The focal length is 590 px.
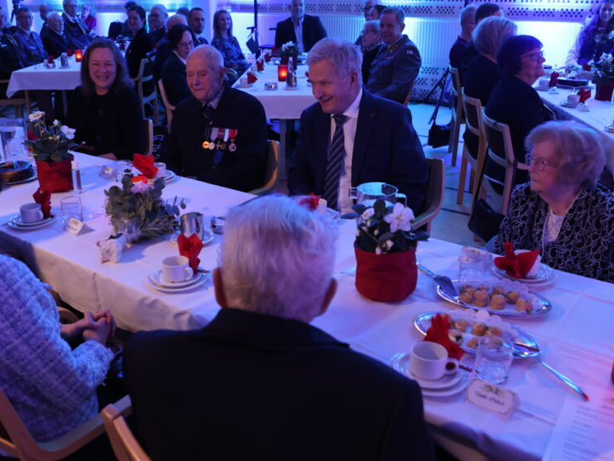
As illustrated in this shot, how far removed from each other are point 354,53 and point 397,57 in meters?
3.13

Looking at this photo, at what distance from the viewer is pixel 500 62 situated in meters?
4.06

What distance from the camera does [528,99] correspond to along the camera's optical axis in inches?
154

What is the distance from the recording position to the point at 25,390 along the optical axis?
141cm

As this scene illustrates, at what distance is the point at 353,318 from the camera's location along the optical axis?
64.6 inches

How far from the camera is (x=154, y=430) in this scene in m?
1.07

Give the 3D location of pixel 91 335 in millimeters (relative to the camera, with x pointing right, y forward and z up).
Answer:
(-661, 1747, -322)

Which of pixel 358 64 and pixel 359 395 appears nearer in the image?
pixel 359 395

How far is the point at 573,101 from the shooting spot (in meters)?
4.70

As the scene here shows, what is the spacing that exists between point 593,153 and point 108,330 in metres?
1.82

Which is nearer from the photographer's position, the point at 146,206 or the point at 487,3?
the point at 146,206

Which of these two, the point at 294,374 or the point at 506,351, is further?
the point at 506,351

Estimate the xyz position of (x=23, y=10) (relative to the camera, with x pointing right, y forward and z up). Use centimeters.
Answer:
(-429, 852, 334)

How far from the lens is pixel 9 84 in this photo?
681 cm

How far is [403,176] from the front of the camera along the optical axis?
2851mm

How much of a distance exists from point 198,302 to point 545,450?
0.98 metres

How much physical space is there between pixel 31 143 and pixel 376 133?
5.21 feet

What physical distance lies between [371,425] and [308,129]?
223 centimetres

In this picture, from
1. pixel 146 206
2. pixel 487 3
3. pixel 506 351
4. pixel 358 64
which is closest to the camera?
pixel 506 351

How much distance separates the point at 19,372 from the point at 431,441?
951mm

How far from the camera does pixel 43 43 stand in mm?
9155

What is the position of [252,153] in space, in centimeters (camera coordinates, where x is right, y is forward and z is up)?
(-31, 334, 44)

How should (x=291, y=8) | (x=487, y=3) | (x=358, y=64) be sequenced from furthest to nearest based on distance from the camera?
(x=291, y=8), (x=487, y=3), (x=358, y=64)
